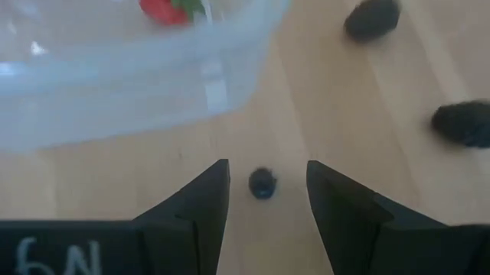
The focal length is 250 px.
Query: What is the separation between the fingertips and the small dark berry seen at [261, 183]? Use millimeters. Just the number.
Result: 14
